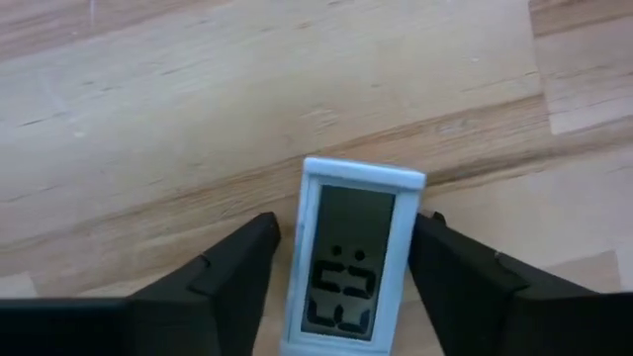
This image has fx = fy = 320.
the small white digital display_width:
0.9 inches
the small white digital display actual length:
1.8 inches
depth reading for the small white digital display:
3.8 inches
